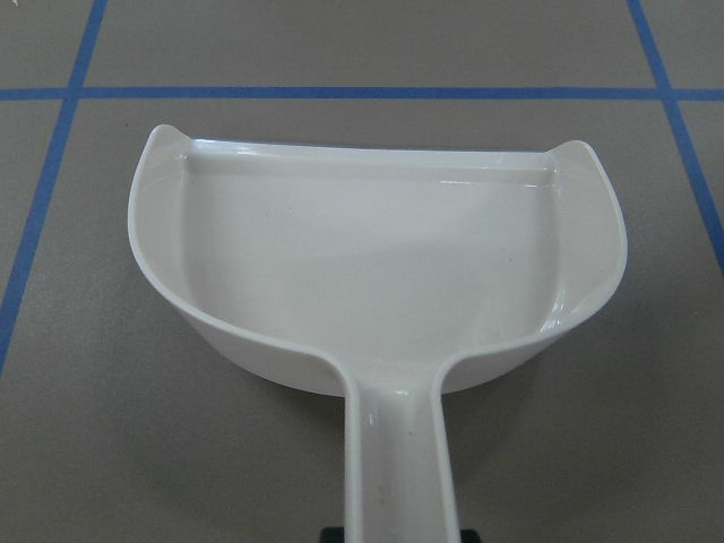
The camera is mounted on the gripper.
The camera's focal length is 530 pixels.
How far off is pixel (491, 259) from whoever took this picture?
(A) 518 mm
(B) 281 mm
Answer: B
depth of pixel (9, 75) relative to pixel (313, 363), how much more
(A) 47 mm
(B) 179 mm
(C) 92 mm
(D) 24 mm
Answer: B
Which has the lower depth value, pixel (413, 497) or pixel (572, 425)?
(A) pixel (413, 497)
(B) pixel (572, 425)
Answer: A
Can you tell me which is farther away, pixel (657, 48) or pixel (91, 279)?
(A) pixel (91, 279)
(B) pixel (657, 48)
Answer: B
